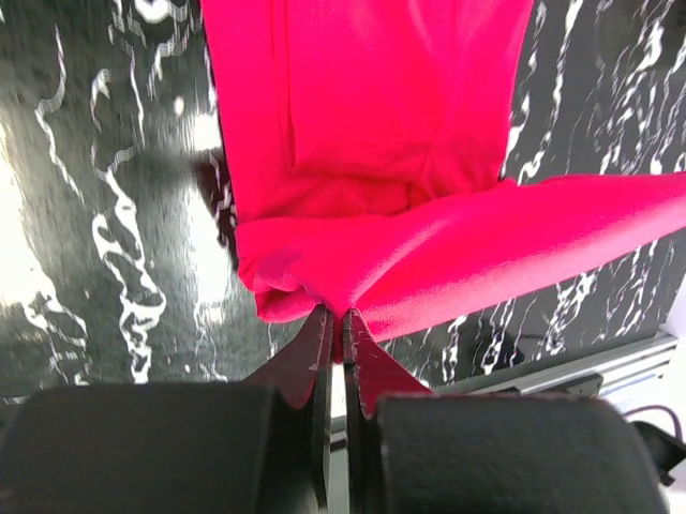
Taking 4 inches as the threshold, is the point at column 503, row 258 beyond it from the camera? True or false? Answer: True
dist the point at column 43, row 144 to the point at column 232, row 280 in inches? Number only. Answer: 5.1
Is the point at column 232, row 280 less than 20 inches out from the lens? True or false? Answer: True
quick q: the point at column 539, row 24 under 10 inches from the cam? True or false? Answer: False
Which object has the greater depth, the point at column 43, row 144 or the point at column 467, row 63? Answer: point at column 467, row 63
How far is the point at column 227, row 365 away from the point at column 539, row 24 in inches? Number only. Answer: 14.2
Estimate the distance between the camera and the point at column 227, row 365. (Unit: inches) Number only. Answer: 12.2
